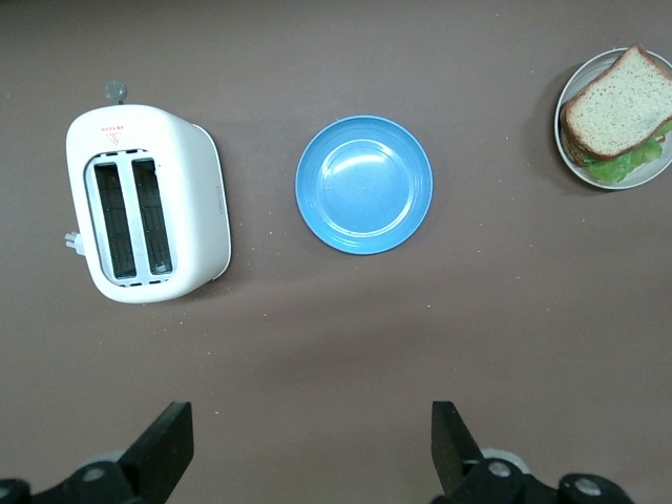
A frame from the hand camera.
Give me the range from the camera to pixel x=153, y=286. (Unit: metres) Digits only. 0.461
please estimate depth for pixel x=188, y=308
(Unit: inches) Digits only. 24.8
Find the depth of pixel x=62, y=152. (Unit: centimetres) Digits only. 59.3
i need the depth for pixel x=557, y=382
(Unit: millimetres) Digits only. 664
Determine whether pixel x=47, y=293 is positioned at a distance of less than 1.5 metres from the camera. Yes
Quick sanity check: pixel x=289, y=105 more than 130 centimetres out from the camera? No
